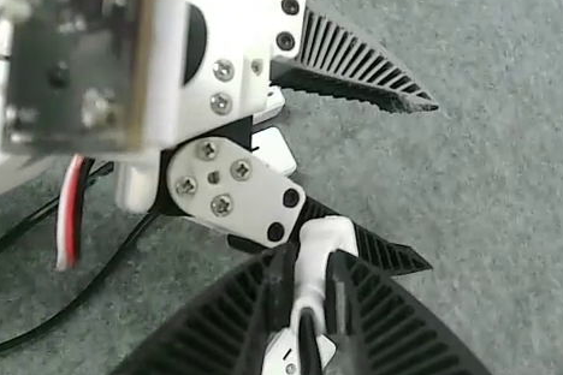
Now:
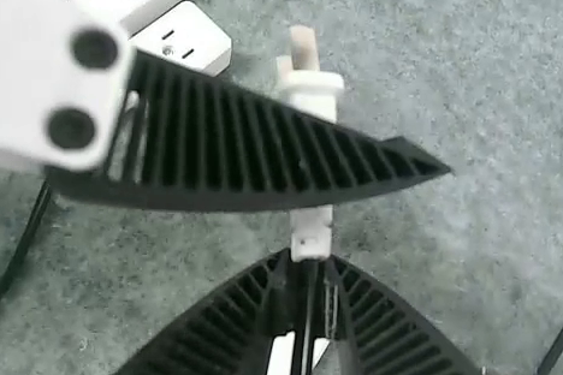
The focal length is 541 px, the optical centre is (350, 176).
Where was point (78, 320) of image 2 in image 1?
[124, 338]
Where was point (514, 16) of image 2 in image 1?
[511, 197]
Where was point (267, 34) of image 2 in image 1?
[322, 160]
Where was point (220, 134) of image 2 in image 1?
moved
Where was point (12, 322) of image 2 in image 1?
[79, 325]
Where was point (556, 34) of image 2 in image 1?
[538, 221]
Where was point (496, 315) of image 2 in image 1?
out of view
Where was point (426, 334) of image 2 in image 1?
on the gripper
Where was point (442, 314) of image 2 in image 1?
out of view
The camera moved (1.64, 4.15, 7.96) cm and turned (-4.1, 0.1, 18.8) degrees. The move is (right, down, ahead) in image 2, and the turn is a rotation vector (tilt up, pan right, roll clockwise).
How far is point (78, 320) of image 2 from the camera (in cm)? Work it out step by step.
Same point in image 1: (124, 338)
Lens distortion: small
Corrected for the turn = (124, 338) rotated by (4.1, -0.1, -18.8) degrees = (185, 360)
Disparity in x = 185 - 78 = 107 px
Pixels from centre = 185 - 350 = -165 px
Depth = (focal length * move right - pixels from centre * move ahead) / disparity = (541 * 1.64 - (-165) * 7.96) / 107 = (887.24 - (-1313.4)) / 107 = 2200.64 / 107 = 20.6 cm
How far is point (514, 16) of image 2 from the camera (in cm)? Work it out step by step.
Same point in image 1: (511, 197)
Lens distortion: small
Corrected for the turn = (511, 197) rotated by (4.1, -0.1, -18.8) degrees = (502, 106)
Disparity in y = 106 - 16 = 90 px
Pixels from centre = 106 - 176 = -70 px
Depth = (focal length * move down - pixels from centre * move ahead) / disparity = (541 * 4.15 - (-70) * 7.96) / 90 = (2245.15 - (-557.2)) / 90 = 2802.35 / 90 = 31.1 cm
